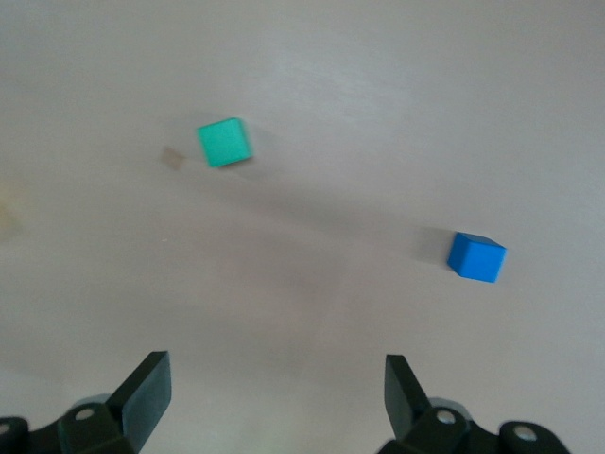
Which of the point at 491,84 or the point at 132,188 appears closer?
the point at 491,84

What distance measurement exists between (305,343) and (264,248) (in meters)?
0.164

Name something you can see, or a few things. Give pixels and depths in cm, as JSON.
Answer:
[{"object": "green block", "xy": [224, 142], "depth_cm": 43.3}, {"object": "blue block", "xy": [477, 256], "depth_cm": 46.7}]

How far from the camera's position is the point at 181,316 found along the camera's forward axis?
1.805ft

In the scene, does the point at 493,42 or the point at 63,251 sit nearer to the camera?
the point at 493,42

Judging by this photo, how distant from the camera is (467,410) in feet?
1.923

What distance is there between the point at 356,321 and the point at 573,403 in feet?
1.247

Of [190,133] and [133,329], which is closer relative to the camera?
[190,133]

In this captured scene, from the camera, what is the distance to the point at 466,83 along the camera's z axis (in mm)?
459

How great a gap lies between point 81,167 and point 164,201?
0.389 ft

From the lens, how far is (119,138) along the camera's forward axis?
48.3 centimetres

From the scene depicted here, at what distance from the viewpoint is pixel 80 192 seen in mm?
502

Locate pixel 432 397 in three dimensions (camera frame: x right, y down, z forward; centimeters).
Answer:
(20.2, 26.8, 57.5)

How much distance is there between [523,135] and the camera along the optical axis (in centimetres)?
47.4

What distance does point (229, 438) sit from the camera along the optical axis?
0.609 meters

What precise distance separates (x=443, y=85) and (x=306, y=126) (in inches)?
7.10

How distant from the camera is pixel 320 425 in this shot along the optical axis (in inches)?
23.57

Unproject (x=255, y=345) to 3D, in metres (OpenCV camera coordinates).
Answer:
(-0.076, 0.180, 0.561)
